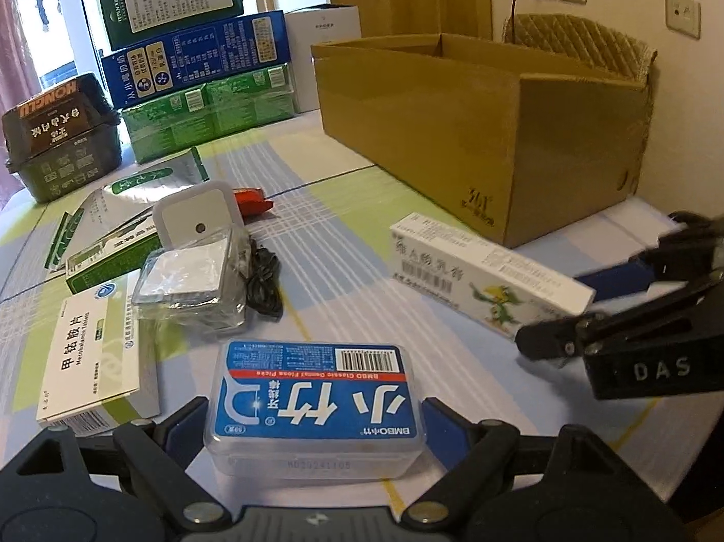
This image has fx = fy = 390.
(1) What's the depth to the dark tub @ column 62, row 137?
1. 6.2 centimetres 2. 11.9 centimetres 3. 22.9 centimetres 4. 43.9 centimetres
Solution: 4
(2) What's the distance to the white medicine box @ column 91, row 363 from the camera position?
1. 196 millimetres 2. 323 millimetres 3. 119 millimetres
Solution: 1
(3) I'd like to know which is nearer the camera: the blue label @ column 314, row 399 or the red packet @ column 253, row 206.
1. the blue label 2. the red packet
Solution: 1
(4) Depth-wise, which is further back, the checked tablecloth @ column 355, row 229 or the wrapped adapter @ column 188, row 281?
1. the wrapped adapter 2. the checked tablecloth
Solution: 2
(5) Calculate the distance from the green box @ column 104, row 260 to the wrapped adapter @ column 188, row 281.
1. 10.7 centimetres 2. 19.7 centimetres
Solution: 1
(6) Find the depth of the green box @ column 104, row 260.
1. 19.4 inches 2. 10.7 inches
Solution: 2
